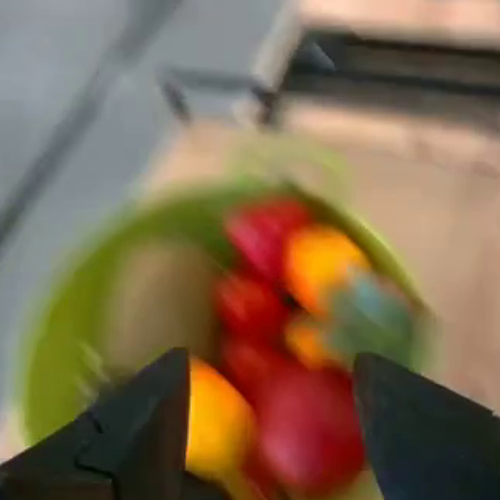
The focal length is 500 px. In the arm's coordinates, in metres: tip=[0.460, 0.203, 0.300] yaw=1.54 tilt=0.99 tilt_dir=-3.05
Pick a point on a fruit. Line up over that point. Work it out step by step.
Fruit: at (262, 225)
Where the gripper would land: (296, 453)
Gap right in the picture: about -0.006 m
Gap up in the picture: about 0.086 m
Picture right, in the arm's axes = (cos(yaw), sin(yaw)) = (cos(1.54), sin(1.54)) = (0.031, 1.000)
Picture up, in the arm's axes = (-sin(yaw), cos(yaw)) = (-1.000, 0.031)
Move = gap right * picture right + gap up * picture up = -0.006 * (0.031, 1.000) + 0.086 * (-1.000, 0.031) = (-0.086, -0.003) m
New position = tip + move = (0.460, 0.203) + (-0.086, -0.003) = (0.374, 0.200) m
Length of the move = sqrt((-0.086)^2 + (-0.003)^2) = 0.086 m
Already lined up (within 0.02 m)? 0.086 >= 0.02, so no
